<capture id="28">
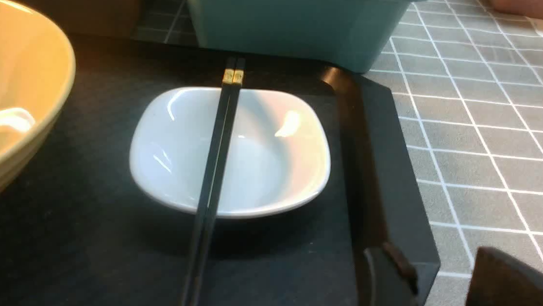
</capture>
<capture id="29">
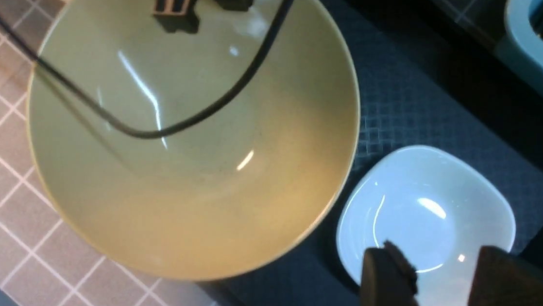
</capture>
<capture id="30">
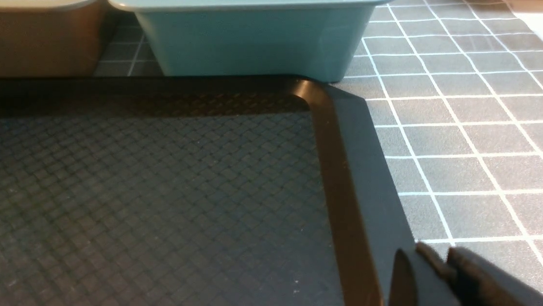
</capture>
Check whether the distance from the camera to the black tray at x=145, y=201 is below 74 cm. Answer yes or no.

yes

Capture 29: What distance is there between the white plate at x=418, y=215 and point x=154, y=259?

22.0 cm

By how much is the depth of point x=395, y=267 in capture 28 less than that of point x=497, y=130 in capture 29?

29.2 cm

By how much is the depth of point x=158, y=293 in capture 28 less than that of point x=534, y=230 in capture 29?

14.8 cm

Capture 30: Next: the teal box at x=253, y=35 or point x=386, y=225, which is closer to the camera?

point x=386, y=225

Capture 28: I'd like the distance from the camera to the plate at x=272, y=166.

30.7 cm

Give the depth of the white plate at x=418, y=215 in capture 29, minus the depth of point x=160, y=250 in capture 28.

12.3 cm

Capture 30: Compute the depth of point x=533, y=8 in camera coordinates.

55.5 cm

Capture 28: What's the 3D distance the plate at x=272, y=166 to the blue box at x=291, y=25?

13.2 cm

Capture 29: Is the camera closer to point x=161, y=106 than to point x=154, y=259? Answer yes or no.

no

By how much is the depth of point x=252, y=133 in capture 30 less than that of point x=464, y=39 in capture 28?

15.6 cm

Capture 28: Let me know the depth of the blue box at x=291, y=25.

37.0 cm

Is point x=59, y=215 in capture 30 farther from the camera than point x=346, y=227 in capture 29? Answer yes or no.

no

